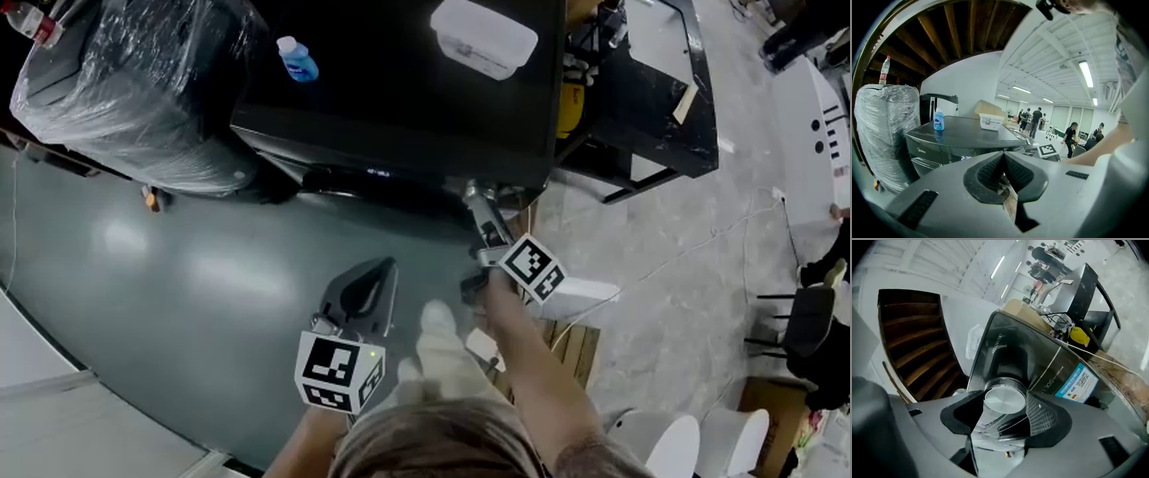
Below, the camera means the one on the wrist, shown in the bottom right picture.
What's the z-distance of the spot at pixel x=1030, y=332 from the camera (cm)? 8 centimetres
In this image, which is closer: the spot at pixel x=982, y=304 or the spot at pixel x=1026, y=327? the spot at pixel x=1026, y=327
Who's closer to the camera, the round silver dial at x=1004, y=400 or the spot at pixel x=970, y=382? the round silver dial at x=1004, y=400
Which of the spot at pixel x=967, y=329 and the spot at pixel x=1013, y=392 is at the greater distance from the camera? the spot at pixel x=967, y=329
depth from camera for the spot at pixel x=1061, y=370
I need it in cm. 9 centimetres
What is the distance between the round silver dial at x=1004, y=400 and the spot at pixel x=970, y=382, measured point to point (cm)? 7 centimetres
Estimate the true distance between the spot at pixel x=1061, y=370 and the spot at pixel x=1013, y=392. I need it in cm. 7 centimetres
